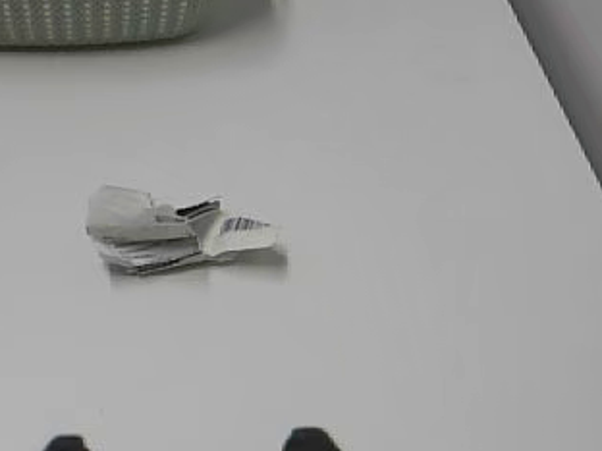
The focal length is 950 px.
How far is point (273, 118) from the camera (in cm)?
48.3
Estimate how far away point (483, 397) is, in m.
0.39
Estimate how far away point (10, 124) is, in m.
0.47
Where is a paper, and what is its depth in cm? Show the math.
Location: (145, 236)
Opposite edges: (88, 224), (260, 249)
Apparent size = sqrt((260 - 88)^2 + (249 - 224)^2) = 174 px
Real size: about 7.7 cm
Distance from the camera = focal length * real size / apparent size = 950 * 7.7 / 174 = 42.0 cm
